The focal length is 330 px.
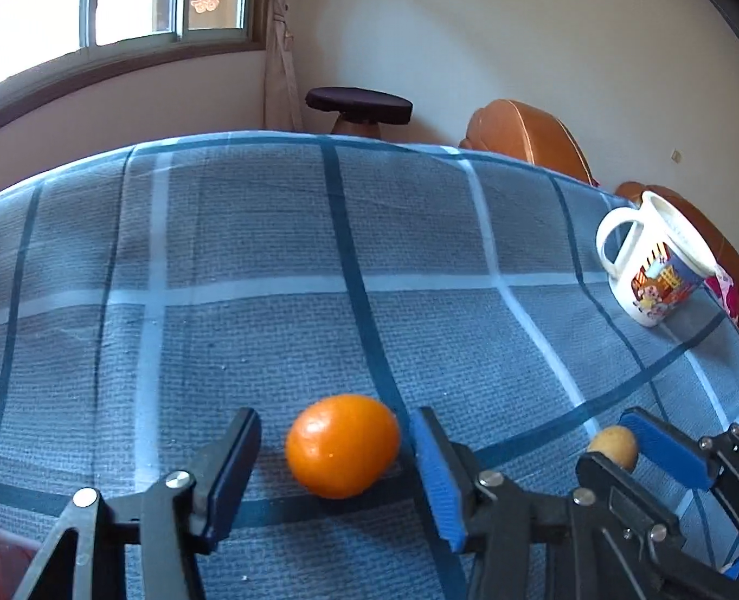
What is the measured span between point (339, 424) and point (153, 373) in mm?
84

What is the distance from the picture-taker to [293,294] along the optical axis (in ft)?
0.521

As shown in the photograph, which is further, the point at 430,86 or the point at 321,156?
the point at 430,86

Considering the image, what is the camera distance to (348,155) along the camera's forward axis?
0.650 ft

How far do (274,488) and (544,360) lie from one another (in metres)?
0.157

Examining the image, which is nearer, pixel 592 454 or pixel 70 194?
pixel 592 454

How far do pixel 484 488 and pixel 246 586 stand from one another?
0.083 metres

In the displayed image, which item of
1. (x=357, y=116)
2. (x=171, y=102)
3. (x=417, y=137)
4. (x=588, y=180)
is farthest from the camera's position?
(x=417, y=137)

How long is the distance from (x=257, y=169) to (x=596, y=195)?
32.5 centimetres

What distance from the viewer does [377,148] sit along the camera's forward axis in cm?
20.9

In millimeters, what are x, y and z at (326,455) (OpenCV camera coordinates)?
(-13, 48, 93)

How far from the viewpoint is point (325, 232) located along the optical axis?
180 mm

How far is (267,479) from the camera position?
102 mm

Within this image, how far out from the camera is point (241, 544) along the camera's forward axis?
8.3cm

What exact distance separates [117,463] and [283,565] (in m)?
0.074

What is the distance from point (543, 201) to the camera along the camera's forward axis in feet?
0.802

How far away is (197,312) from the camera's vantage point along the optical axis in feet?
0.462

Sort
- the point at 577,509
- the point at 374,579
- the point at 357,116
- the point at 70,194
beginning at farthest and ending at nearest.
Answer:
1. the point at 357,116
2. the point at 70,194
3. the point at 374,579
4. the point at 577,509

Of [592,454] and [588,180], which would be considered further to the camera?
[588,180]

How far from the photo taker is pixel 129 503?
0.179 feet

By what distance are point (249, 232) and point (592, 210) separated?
31.1 centimetres

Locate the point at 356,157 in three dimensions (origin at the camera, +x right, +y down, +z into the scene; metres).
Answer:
(-0.007, -0.091, 0.199)

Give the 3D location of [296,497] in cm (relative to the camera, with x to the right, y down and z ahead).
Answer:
(-2.5, 7.0, 10.1)
